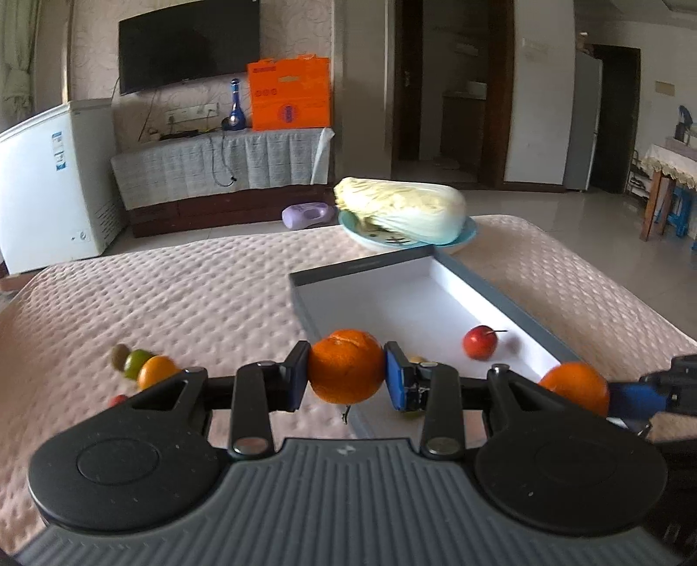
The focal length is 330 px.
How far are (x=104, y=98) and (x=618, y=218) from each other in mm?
4118

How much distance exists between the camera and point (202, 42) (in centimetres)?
141.9

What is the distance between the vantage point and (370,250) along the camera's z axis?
1.477 ft

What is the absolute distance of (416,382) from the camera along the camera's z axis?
0.110 meters

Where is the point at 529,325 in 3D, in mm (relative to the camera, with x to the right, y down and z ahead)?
(159, 46, 251)

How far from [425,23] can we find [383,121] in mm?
1816

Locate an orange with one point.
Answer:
[345,367]

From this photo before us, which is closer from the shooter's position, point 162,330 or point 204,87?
point 162,330

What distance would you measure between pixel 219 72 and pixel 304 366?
2.029 metres

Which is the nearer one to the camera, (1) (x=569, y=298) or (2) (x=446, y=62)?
(1) (x=569, y=298)

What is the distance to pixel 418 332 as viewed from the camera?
0.981ft

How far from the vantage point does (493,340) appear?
0.252m

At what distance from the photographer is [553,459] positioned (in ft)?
0.154

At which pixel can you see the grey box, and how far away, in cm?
(500,296), 28.2 cm

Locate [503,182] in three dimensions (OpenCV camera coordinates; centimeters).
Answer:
(130.7, -76.5, 243.9)

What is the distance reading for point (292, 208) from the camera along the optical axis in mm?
1649

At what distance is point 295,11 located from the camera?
1513 millimetres

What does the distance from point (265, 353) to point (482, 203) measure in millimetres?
2313

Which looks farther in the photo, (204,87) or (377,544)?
(204,87)
